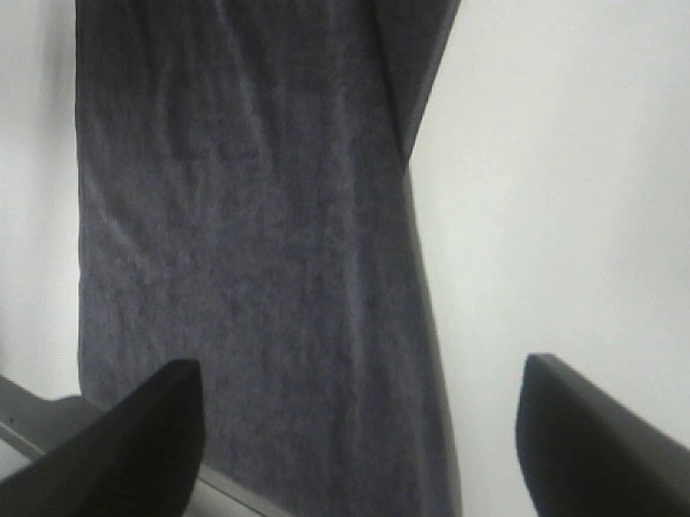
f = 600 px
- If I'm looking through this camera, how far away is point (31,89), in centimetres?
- around 43.9 cm
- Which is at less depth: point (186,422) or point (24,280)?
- point (186,422)
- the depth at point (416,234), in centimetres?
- around 28.8 cm
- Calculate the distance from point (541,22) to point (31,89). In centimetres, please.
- around 36.1 cm
